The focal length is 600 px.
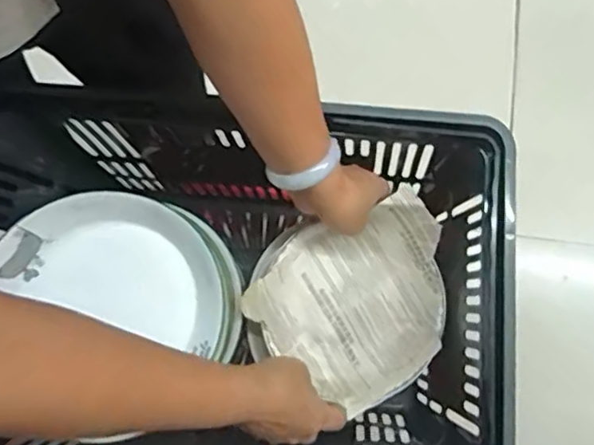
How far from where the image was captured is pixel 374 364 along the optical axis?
602mm

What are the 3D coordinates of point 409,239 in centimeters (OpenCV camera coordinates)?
(11.3, 1.7, 60.0)

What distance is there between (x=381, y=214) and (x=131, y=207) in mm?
232

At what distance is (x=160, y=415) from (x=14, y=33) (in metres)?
0.27

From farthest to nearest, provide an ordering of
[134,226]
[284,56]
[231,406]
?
[134,226], [231,406], [284,56]

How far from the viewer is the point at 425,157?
54.4cm

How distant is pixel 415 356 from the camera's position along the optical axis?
59.8 centimetres

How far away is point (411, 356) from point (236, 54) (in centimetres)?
35.2

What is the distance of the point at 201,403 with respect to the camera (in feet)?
1.42

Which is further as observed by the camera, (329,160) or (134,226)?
(134,226)

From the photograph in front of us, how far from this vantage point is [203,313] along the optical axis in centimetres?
57.3

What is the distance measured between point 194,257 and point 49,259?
12.6cm

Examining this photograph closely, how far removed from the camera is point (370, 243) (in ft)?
2.01

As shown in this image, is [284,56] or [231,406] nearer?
[284,56]

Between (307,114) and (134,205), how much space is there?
194 mm

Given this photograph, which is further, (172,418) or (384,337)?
(384,337)

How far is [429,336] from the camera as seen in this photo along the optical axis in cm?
60.0

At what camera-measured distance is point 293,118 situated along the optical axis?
44.3 centimetres

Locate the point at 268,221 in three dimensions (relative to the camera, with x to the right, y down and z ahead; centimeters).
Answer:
(-3.2, -0.3, 74.5)

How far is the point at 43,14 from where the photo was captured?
0.42 metres

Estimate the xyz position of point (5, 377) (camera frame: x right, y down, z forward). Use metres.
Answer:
(-0.146, 0.077, 0.340)

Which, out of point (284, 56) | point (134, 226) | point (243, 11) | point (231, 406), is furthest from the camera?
point (134, 226)
